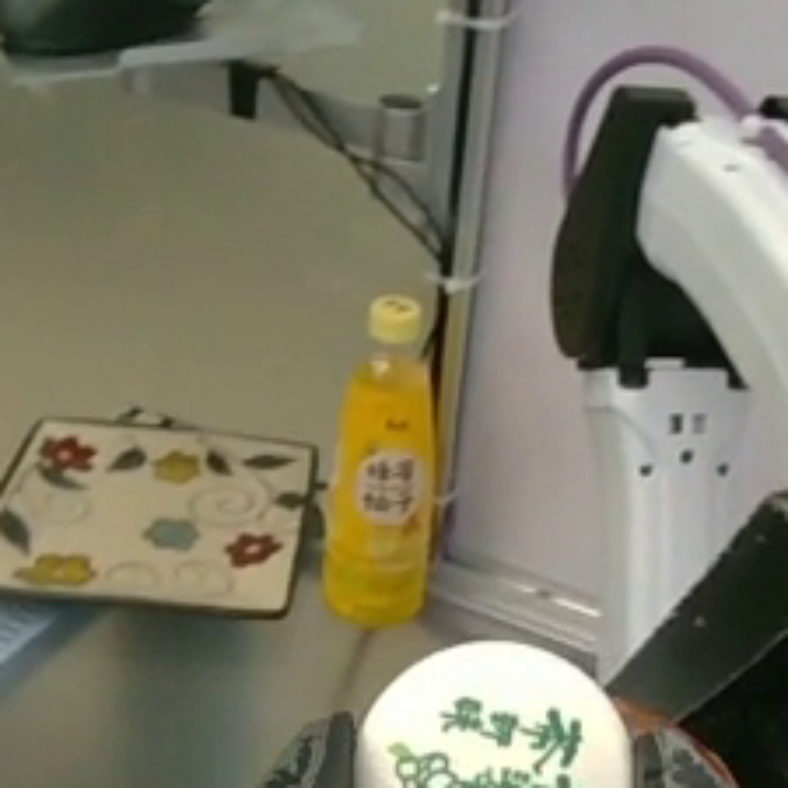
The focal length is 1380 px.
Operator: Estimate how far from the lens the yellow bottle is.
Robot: Around 83.1 cm.
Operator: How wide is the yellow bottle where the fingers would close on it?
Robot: Best guess: 6.0 cm.
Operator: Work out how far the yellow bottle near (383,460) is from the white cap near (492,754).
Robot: About 71.3 cm.
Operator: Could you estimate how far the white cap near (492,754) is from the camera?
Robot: It's 12.8 cm away.
